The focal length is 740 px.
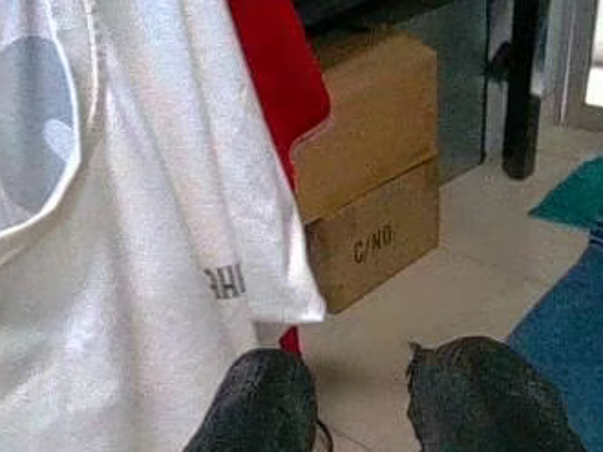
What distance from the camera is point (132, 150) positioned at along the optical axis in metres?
0.292

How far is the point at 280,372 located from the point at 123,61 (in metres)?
0.234

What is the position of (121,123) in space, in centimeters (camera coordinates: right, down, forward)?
(-6.9, -3.9, 28.9)

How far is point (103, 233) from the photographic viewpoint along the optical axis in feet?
0.956

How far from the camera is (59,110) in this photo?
280 millimetres

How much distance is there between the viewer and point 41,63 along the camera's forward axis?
10.88 inches

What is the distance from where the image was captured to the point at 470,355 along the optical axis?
0.092 meters

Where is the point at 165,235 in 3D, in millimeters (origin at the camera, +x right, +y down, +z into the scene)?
(-56, 4, 305)

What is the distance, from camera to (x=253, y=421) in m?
0.076

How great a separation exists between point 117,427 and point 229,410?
0.236 m

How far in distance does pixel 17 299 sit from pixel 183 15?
0.137 metres

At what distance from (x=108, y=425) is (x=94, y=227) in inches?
3.15

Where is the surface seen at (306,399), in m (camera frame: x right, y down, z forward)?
(0.001, 0.021, 0.086)

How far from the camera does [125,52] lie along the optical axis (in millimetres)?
297

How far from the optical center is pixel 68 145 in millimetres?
282

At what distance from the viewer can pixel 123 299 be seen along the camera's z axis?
299 millimetres

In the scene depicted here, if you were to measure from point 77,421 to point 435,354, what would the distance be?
0.736 ft

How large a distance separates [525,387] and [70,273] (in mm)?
231
